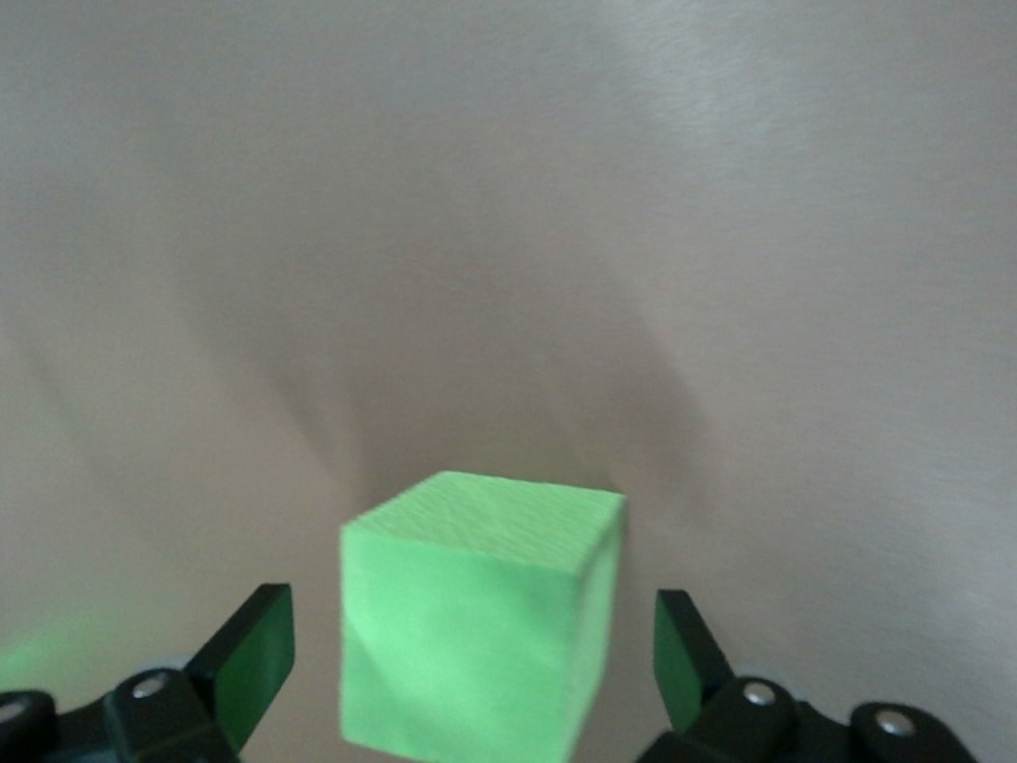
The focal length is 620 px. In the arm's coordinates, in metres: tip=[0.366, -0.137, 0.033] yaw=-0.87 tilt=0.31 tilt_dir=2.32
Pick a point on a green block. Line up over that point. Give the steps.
Green block: pixel (477, 628)
Where the gripper would land: (474, 621)
Gap right in the picture ≈ 0.007 m
Gap up in the picture ≈ 0.006 m
Picture right, in the arm's axes = (cos(yaw), sin(yaw)) = (cos(-0.87), sin(-0.87)) = (0.645, -0.764)
Picture up, in the arm's axes = (-sin(yaw), cos(yaw)) = (0.764, 0.645)
Move = gap right × picture right + gap up × picture up = 0.007 × (0.645, -0.764) + 0.006 × (0.764, 0.645) = (0.009, -0.001) m
Target = tip + move = (0.366, -0.137) + (0.009, -0.001) = (0.375, -0.138) m
Distance to move = √(0.009² + (-0.001)²) = 0.009 m
Lined up to begin with (within 0.02 m)? 0.009 < 0.02, so yes
